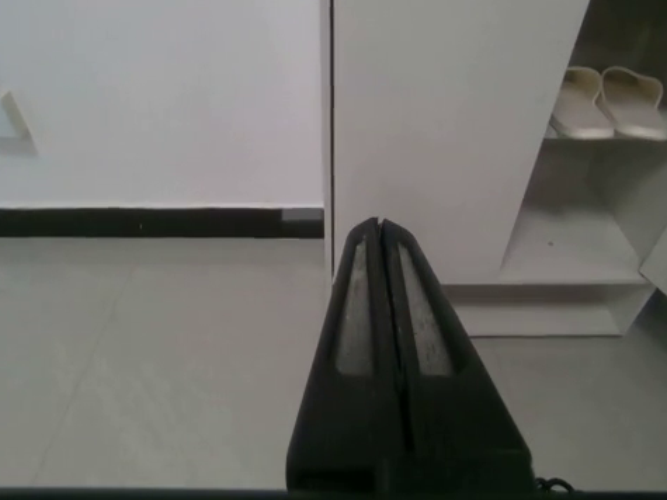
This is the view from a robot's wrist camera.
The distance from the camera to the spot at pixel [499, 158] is 0.55 m.
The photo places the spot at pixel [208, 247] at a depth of 0.94 m.
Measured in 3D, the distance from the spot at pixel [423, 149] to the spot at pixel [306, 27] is 0.32 m.
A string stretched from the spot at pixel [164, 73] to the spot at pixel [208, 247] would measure 0.34 m.
